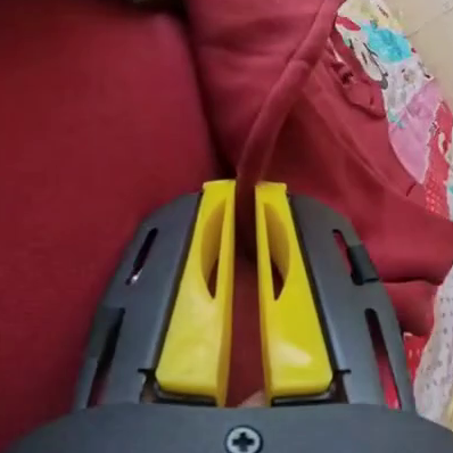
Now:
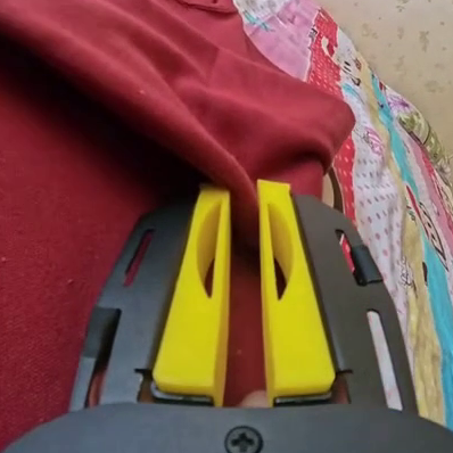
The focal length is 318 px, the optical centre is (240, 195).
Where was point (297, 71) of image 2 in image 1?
[418, 172]
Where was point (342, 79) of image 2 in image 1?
[449, 178]
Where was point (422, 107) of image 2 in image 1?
out of view
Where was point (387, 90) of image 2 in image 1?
out of view
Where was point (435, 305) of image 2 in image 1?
out of view
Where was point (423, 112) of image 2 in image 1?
out of view
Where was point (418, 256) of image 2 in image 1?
out of view
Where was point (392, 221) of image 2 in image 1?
out of view
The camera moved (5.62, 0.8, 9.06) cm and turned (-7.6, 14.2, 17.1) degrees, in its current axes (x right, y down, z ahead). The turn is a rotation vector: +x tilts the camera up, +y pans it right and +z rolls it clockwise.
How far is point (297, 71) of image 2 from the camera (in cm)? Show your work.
In image 1: (418, 172)
Lens distortion: too large to triangulate
Depth by eye ≈ 45.8 cm
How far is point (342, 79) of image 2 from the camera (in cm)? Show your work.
In image 1: (449, 178)
Lens distortion: too large to triangulate
Depth by eye ≈ 75.5 cm
